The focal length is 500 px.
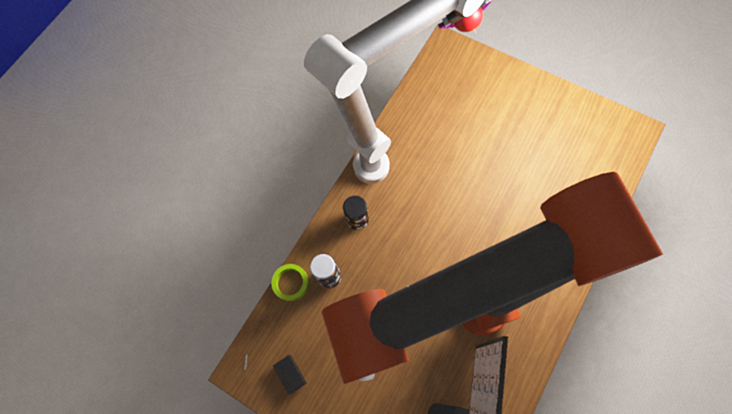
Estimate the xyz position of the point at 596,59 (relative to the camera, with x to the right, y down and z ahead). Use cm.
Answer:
(106.0, -67.8, 228.6)

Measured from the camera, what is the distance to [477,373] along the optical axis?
1.093 meters

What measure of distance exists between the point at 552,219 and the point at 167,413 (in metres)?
1.789

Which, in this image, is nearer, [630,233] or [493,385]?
[630,233]

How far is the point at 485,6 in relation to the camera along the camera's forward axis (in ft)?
4.006

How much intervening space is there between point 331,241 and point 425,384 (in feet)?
1.533

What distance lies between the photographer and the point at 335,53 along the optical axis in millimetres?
901

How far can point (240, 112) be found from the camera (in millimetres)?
2295

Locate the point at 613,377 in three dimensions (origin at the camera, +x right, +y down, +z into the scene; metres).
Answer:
(0.922, 0.636, 1.850)

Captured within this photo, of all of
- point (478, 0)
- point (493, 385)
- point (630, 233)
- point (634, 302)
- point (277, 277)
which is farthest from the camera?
point (634, 302)

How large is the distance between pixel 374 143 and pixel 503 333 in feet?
2.018

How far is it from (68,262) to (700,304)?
2565 millimetres

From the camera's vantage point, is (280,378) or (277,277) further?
(277,277)

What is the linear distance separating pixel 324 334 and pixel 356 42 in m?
0.791

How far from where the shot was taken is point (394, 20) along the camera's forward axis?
95.0 cm

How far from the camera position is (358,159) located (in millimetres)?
1481

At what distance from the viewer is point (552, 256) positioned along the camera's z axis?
1.970ft

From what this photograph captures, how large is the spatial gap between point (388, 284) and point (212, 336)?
3.083 ft

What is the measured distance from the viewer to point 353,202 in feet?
4.416

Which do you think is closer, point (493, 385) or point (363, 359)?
point (363, 359)

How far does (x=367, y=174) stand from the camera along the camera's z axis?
1.464m

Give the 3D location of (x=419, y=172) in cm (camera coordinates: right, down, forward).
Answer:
(16.3, -10.5, 149.6)

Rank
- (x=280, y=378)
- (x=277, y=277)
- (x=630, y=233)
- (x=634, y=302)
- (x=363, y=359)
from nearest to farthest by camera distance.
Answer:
(x=630, y=233), (x=363, y=359), (x=280, y=378), (x=277, y=277), (x=634, y=302)
